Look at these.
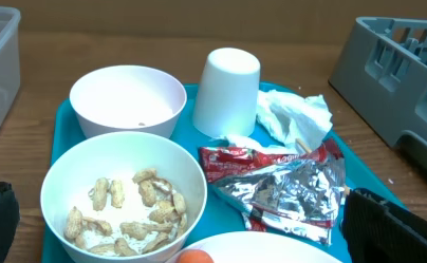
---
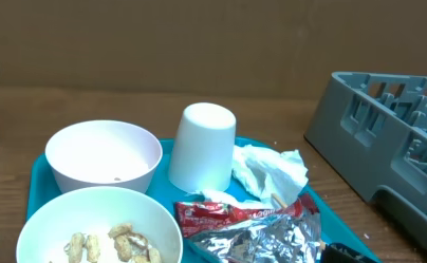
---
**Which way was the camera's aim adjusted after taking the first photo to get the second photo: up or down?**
up

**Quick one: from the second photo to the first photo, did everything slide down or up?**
up

